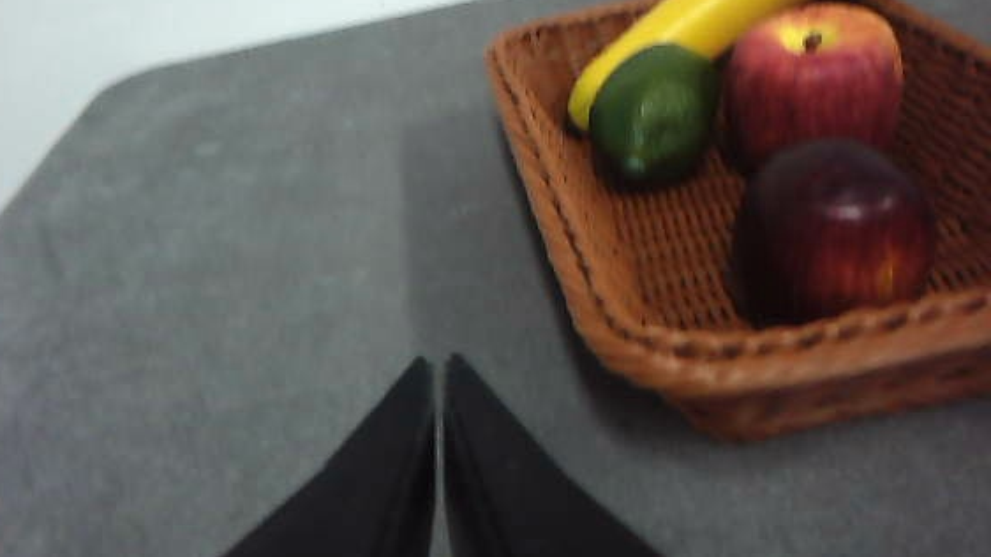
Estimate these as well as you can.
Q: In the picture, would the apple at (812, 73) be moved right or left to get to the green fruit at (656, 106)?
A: Left
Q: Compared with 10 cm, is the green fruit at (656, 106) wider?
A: Nope
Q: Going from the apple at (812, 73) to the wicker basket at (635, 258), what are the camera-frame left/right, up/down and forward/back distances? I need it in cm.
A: Left: 6.3 cm, then down: 7.5 cm, then forward: 2.1 cm
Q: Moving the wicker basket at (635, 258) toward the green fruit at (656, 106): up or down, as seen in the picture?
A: Up
